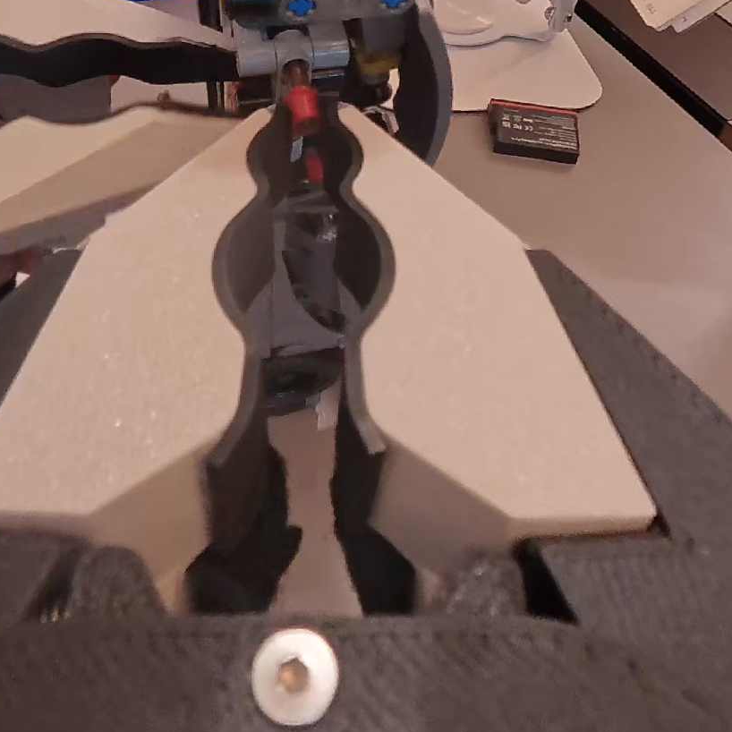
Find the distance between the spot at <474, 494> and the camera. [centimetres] 7.2 centimetres.
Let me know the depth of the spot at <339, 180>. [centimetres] 12.3 centimetres.
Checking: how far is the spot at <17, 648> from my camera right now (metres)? 0.056 metres.
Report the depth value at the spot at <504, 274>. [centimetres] 9.2 centimetres.
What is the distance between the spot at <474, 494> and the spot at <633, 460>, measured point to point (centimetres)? 1.6 centimetres.
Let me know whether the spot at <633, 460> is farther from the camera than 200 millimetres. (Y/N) N.
